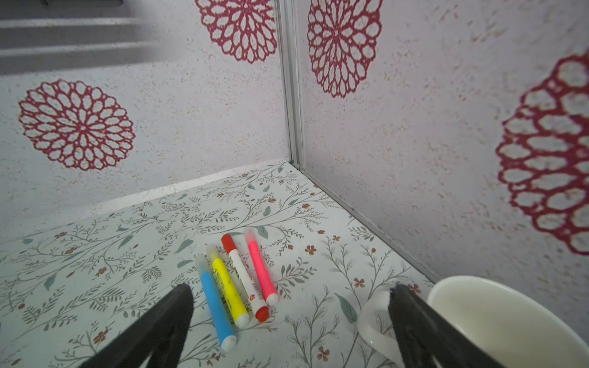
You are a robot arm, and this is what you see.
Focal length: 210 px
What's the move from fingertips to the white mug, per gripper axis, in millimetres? right 149, down 61, forward 22
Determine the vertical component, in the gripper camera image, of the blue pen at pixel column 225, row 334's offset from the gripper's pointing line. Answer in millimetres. down 137
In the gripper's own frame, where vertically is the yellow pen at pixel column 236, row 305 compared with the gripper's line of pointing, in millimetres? down 136
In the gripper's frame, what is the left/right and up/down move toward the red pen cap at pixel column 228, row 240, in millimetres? left 97, down 137
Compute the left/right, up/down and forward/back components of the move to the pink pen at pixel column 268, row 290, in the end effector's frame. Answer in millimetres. left 26, down 132, forward 100
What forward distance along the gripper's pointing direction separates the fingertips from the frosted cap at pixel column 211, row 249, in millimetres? 173
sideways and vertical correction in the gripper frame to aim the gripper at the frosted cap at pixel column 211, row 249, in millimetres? left 120, down 143
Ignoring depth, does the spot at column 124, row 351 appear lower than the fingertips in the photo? yes
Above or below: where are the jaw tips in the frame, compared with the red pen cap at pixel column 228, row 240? below
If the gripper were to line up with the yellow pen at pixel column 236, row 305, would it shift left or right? left
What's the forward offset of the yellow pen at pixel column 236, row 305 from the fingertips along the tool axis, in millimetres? 85
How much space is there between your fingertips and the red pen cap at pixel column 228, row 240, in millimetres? 249
